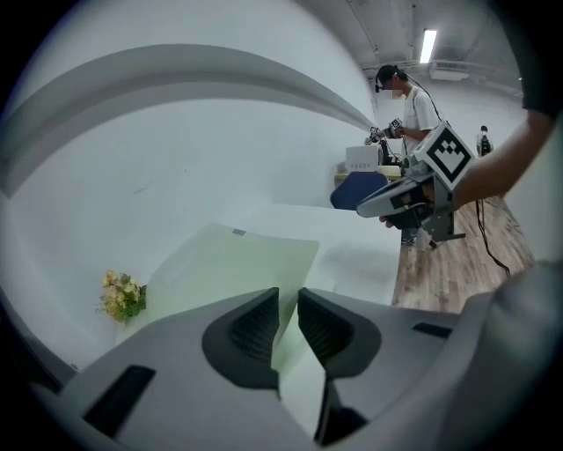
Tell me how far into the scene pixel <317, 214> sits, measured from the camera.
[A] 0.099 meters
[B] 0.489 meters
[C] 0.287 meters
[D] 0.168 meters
[B] 0.489 meters
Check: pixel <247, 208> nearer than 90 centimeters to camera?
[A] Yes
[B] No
[A] Yes
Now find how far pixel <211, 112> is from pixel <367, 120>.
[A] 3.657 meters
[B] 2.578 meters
[B] 2.578 meters
